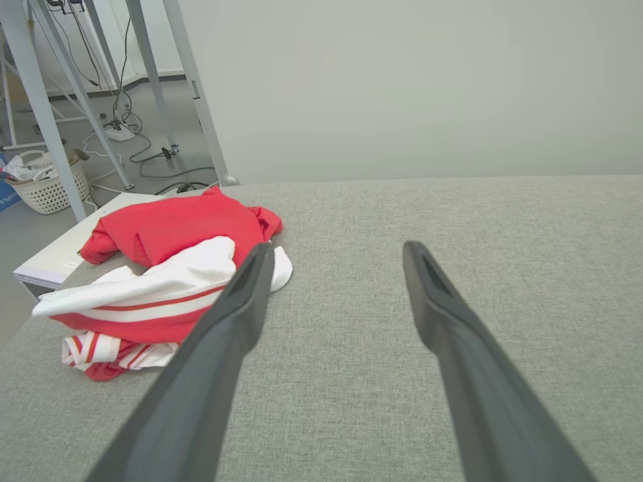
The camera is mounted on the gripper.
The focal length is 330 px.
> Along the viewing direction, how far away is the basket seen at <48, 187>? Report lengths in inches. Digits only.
44.7
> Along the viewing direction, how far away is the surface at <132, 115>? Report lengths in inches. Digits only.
77.9
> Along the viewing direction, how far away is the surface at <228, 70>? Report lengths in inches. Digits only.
23.7
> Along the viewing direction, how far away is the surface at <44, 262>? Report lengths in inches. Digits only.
27.4
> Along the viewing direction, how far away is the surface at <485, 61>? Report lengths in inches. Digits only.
20.6
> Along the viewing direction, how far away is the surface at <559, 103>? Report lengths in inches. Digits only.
21.3
